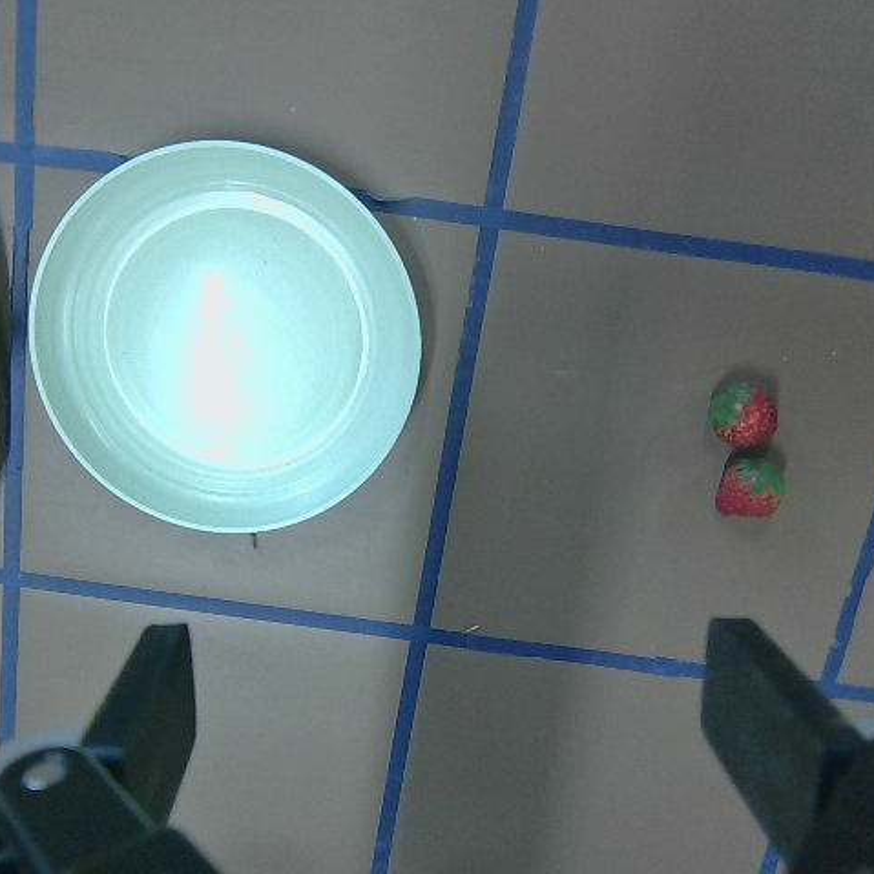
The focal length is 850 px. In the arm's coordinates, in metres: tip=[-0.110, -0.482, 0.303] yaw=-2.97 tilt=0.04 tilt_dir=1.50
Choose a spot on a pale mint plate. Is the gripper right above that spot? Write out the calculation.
Pale mint plate: at (227, 318)
Spot straight below the gripper: (423, 370)
Gap right in the image ≈ -0.101 m
Gap up in the image ≈ 0.031 m
Image right, in the arm's axes = (cos(yaw), sin(yaw)) = (cos(-2.97), sin(-2.97)) = (-0.985, -0.171)
Image up, in the arm's axes = (-sin(yaw), cos(yaw)) = (0.171, -0.985)
Move = gap right × image right + gap up × image up = -0.101 × (-0.985, -0.171) + 0.031 × (0.171, -0.985) = (0.105, -0.013) m
New position = tip + move = (-0.110, -0.482) + (0.105, -0.013) = (-0.005, -0.495) m
Length of the move = √(0.105² + (-0.013)²) = 0.106 m
Lined up (within 0.02 m)? 0.106 ≥ 0.02, so no
